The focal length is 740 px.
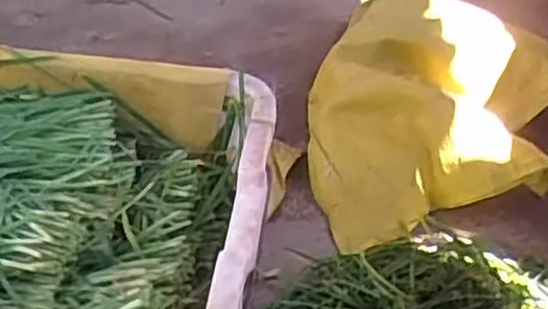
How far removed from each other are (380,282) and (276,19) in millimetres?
785

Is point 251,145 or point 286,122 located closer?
point 251,145

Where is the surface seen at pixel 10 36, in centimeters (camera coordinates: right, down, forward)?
(-56.1, -25.3, 158.5)

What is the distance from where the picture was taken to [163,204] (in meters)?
0.77

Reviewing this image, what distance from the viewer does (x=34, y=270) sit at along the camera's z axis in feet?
2.09

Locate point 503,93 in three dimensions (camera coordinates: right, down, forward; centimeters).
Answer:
(41.8, -11.1, 135.8)

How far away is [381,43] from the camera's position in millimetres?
1294

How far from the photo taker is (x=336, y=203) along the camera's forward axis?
1151 mm

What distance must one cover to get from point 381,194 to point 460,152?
0.14 meters

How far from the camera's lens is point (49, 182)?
0.71 metres

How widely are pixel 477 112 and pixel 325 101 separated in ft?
0.90

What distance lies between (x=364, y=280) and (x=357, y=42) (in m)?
0.47

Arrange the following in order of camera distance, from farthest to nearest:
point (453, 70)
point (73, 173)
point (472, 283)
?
point (453, 70)
point (472, 283)
point (73, 173)

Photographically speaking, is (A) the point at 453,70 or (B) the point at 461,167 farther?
(A) the point at 453,70

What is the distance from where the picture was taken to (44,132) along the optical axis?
78.5 cm

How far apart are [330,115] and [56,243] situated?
67.1 centimetres

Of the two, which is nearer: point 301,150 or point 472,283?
point 472,283

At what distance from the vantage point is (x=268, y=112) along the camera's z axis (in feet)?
2.58

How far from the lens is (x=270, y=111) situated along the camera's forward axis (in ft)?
2.59

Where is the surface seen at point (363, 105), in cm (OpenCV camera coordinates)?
(14.8, -8.0, 122.8)

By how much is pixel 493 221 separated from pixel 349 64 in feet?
1.14

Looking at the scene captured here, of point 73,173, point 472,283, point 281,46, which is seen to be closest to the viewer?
point 73,173

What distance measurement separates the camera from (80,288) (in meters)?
0.64
